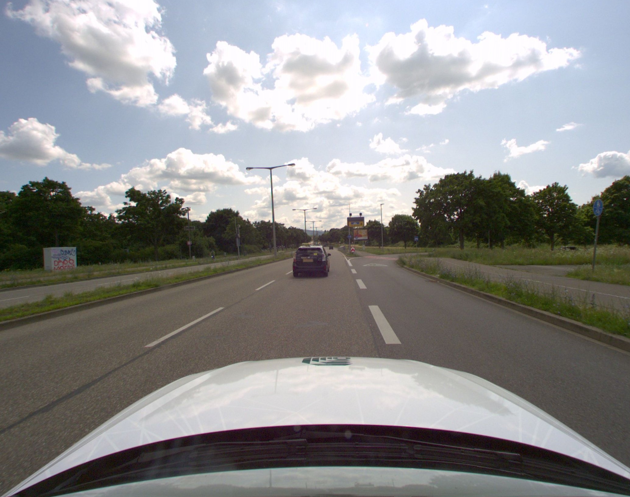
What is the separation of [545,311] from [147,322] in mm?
8094

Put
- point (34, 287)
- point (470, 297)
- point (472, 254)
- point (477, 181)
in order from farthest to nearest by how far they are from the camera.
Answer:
1. point (477, 181)
2. point (472, 254)
3. point (34, 287)
4. point (470, 297)

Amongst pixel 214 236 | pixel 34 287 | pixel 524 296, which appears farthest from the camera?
pixel 214 236

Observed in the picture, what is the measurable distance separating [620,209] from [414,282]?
194 feet

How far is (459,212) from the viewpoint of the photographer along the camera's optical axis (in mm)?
48132

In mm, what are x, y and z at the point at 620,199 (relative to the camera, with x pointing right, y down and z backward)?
(50736, -8123, -47728)

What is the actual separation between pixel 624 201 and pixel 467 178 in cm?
2666

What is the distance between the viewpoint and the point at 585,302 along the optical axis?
565cm

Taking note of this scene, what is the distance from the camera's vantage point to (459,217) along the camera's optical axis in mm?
48292

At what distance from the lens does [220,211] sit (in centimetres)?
7763

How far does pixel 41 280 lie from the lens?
16.1m

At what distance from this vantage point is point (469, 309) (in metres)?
6.68

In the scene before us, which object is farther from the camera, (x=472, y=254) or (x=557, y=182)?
(x=557, y=182)

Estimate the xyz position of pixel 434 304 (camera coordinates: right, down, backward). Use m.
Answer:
(2.99, 1.38, -7.34)

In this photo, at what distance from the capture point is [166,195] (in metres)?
48.1

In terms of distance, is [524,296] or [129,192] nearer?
[524,296]

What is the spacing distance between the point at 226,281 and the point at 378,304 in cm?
792

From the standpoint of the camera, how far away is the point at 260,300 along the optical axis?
8.16 m

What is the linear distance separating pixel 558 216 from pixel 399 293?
57.5 metres

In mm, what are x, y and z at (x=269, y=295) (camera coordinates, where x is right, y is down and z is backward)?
(-1369, 1422, -9035)

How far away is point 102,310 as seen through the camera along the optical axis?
7295mm

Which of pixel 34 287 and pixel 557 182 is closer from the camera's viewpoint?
pixel 34 287

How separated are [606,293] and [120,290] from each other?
1349 cm
